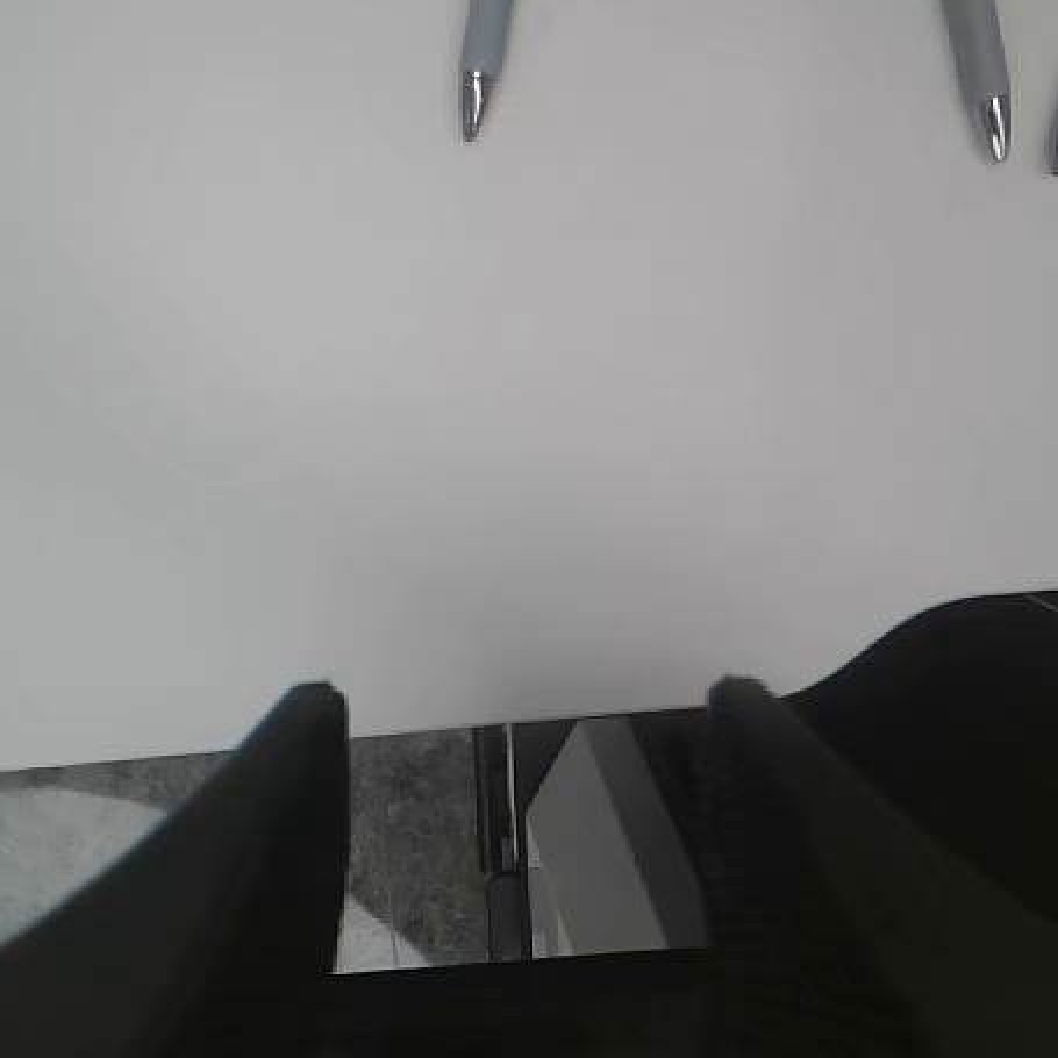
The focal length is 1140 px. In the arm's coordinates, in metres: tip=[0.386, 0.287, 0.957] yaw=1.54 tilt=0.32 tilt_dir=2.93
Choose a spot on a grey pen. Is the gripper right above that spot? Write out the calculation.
Grey pen: pixel (484, 33)
Going straight down, the gripper lands at: (474, 537)
Gap right in the image ~ 0.002 m
Gap up in the image ~ 0.132 m
Image right, in the arm's axes = (cos(yaw), sin(yaw)) = (cos(1.54), sin(1.54)) = (0.031, 1.000)
Image up, in the arm's axes = (-sin(yaw), cos(yaw)) = (-1.000, 0.031)
Move = gap right * image right + gap up * image up = 0.002 * (0.031, 1.000) + 0.132 * (-1.000, 0.031) = (-0.132, 0.006) m
Goal = tip + move = (0.386, 0.287) + (-0.132, 0.006) = (0.254, 0.293) m
Length of the move = sqrt((-0.132)**2 + 0.006**2) = 0.132 m
Lined up (within 0.02 m)? 0.132 >= 0.02, so no
